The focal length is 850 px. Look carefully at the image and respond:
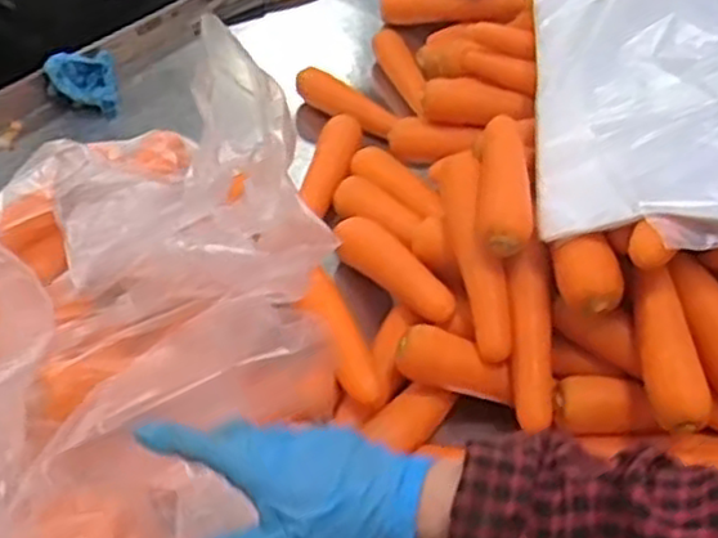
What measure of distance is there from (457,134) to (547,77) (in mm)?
127

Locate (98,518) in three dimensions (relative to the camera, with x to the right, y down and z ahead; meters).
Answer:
(-0.145, 0.140, 0.502)

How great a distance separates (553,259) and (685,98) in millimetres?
186

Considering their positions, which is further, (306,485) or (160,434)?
(160,434)

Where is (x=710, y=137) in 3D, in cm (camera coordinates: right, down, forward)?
(28.0, -10.5, 64.3)

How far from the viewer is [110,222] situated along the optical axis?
1.729 ft

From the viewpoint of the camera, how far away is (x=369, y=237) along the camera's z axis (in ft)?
2.500

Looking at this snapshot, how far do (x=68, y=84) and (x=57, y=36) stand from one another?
35.56 inches

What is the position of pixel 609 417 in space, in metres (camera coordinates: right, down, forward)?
(0.190, 0.112, 0.627)

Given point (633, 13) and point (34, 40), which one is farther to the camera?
point (34, 40)

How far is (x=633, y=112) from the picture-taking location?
2.286 ft

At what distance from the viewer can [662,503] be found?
0.395 m

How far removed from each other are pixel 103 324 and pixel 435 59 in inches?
19.11

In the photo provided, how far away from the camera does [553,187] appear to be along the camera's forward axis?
2.189ft

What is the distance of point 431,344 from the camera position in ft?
2.120

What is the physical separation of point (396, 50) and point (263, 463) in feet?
2.166

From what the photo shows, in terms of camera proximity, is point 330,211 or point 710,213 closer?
point 710,213

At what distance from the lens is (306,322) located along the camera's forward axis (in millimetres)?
587

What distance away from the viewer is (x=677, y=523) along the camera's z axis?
37.8cm

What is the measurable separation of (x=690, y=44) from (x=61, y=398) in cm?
60.0

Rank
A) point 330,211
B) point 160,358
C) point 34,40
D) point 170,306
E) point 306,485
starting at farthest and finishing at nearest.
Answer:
1. point 34,40
2. point 330,211
3. point 170,306
4. point 160,358
5. point 306,485

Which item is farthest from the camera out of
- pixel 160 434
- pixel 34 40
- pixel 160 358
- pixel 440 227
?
pixel 34 40

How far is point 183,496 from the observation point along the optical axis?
0.572 m
